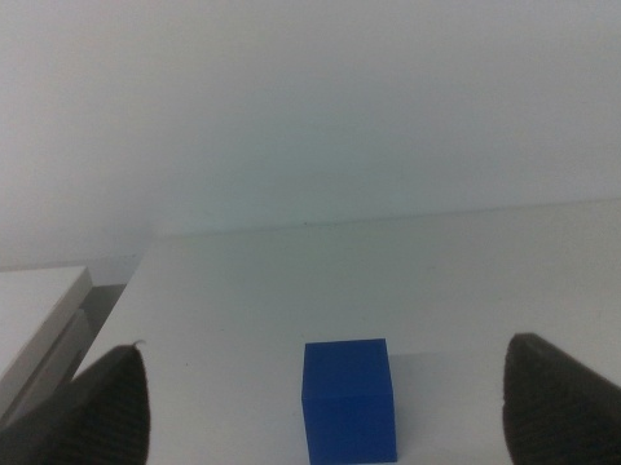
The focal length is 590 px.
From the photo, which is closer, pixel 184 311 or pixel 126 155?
pixel 184 311

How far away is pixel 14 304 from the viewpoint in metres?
0.540

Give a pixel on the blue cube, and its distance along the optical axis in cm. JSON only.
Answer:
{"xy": [348, 399], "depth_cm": 31.0}

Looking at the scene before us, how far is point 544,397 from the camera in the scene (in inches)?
4.00

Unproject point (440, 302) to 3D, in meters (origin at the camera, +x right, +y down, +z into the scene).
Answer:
(0.106, 0.058, 0.480)

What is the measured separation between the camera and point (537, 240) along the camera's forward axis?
557 millimetres

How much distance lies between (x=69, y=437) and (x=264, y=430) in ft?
0.985

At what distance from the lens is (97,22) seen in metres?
0.545

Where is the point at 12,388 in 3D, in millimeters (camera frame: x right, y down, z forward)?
(-225, 118, 443)

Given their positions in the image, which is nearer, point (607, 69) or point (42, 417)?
point (42, 417)

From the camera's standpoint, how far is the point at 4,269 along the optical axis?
0.665 m

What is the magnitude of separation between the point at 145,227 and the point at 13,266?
0.535ft

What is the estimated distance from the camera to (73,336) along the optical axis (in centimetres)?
53.6

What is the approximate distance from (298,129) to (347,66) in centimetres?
7.8

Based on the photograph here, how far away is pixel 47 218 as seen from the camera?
2.086 feet

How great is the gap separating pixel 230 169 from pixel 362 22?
0.195 metres

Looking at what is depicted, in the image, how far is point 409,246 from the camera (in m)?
0.572
